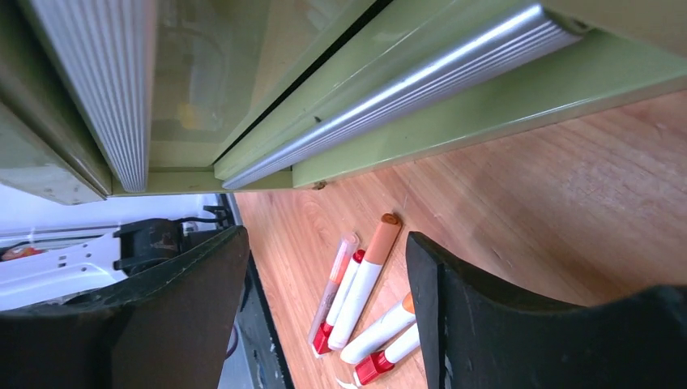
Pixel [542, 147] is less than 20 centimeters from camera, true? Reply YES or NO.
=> YES
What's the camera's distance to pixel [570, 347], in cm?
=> 4.7 centimeters
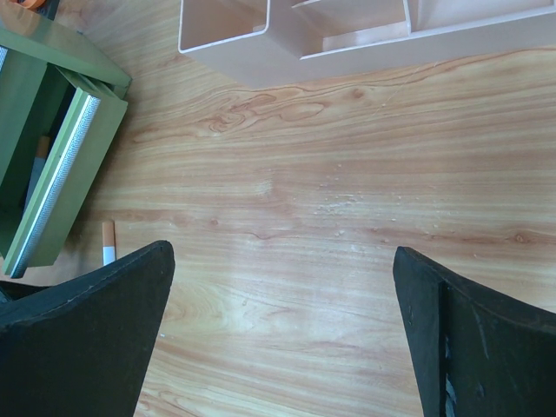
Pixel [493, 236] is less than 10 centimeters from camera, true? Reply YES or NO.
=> NO
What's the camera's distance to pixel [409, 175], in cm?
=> 27.3 centimeters
